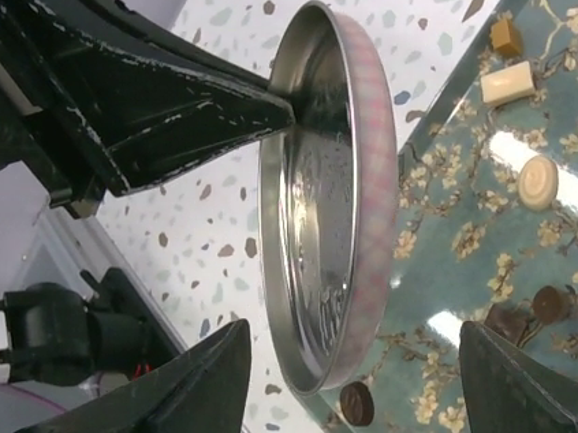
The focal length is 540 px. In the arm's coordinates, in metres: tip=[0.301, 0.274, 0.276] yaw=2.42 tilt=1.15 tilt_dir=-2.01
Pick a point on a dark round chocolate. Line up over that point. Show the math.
Dark round chocolate: pixel (357, 404)
Spot straight below the gripper: (367, 335)
Gap right in the image ≈ -0.152 m
Gap up in the image ≈ -0.036 m
Image right, in the arm's axes = (cos(yaw), sin(yaw)) = (cos(2.42), sin(2.42)) = (-0.751, 0.661)
Image up, in the arm's axes = (-sin(yaw), cos(yaw)) = (-0.661, -0.751)
Move = gap right * image right + gap up * image up = -0.152 * (-0.751, 0.661) + (-0.036) * (-0.661, -0.751) = (0.138, -0.073) m
Target = tip + move = (0.301, 0.274) + (0.138, -0.073) = (0.439, 0.201) m
Length of the move = sqrt(0.138^2 + (-0.073)^2) = 0.156 m
Lined up to begin with (within 0.02 m)? 0.156 >= 0.02, so no
